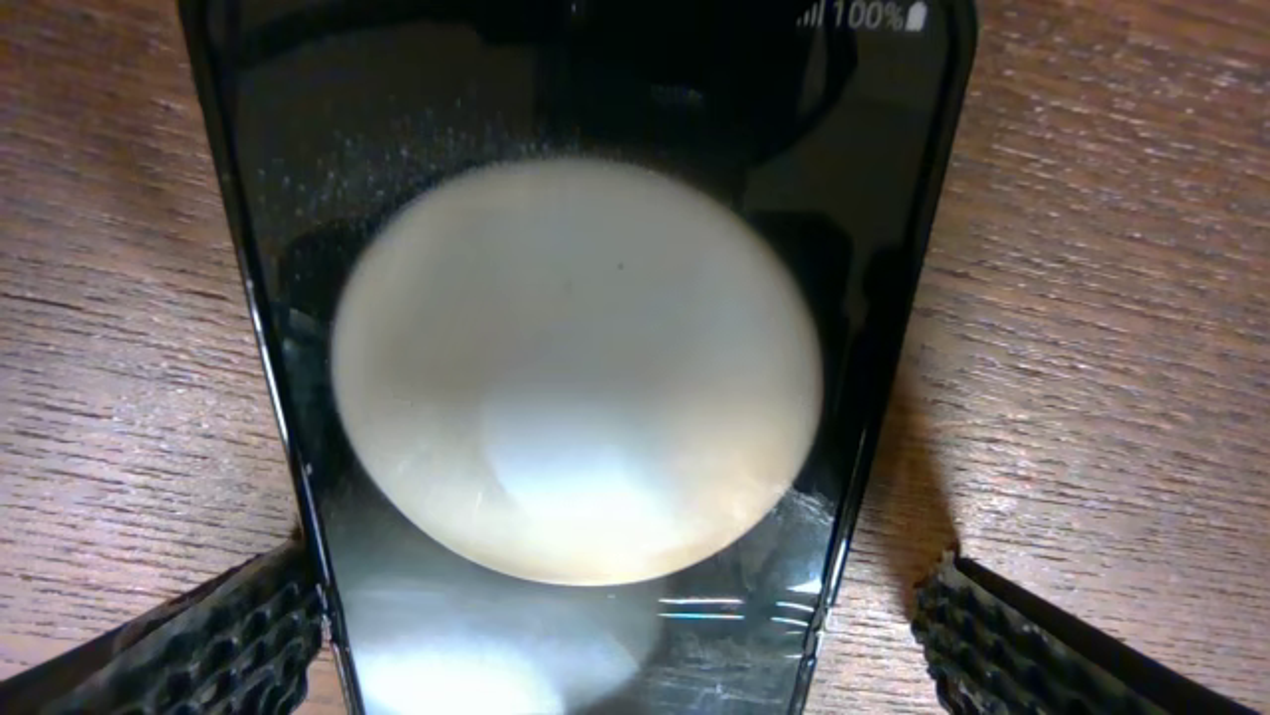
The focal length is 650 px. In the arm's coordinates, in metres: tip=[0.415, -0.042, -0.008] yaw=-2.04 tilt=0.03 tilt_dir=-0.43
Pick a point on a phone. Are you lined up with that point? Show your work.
Phone: at (778, 100)
Going straight down, the gripper lands at: (629, 586)
Gap right in the picture ~ 0.015 m
Gap up in the picture ~ 0.067 m
Picture right, in the arm's axes = (cos(yaw), sin(yaw)) = (cos(-2.04), sin(-2.04)) = (-0.452, -0.892)
Picture up, in the arm's axes = (-sin(yaw), cos(yaw)) = (0.892, -0.452)
Move = gap right * picture right + gap up * picture up = 0.015 * (-0.452, -0.892) + 0.067 * (0.892, -0.452) = (0.053, -0.044) m
Goal = tip + move = (0.415, -0.042) + (0.053, -0.044) = (0.468, -0.086) m
Length of the move = sqrt(0.053**2 + (-0.044)**2) = 0.069 m
Lined up (within 0.02 m)? 0.069 >= 0.02, so no
